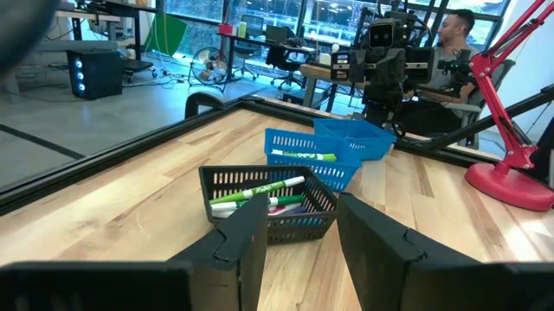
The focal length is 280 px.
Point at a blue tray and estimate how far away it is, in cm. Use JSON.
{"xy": [335, 172], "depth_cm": 43.6}
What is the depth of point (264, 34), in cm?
394.7
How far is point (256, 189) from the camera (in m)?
0.370
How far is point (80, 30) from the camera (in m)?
3.525
